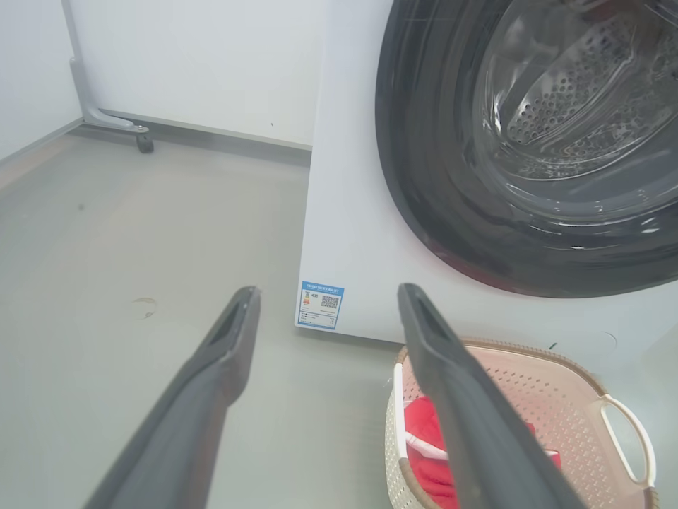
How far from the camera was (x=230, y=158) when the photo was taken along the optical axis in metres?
1.199

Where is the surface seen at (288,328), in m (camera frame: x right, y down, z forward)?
(-0.094, 0.144, 0.663)

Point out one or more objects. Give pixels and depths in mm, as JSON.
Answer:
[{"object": "laundry basket", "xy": [540, 389], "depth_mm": 526}]

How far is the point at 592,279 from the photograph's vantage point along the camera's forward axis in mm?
422

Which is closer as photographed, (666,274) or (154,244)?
(666,274)

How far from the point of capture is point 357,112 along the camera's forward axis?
37.9 centimetres

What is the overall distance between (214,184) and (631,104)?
0.964 metres

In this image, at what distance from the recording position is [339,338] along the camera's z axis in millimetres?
663

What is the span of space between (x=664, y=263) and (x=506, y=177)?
20.7 centimetres

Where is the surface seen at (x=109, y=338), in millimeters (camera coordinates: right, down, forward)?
(-398, 147, 590)

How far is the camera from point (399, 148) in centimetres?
36.8

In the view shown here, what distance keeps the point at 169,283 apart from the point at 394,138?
0.563 metres

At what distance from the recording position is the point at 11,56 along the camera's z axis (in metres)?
0.821

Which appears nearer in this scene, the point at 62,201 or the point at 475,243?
the point at 475,243

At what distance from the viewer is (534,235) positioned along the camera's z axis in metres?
0.416

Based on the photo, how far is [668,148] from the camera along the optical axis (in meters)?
0.370

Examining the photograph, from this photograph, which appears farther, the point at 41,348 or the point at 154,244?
the point at 154,244

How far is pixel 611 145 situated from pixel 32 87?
128.6 cm
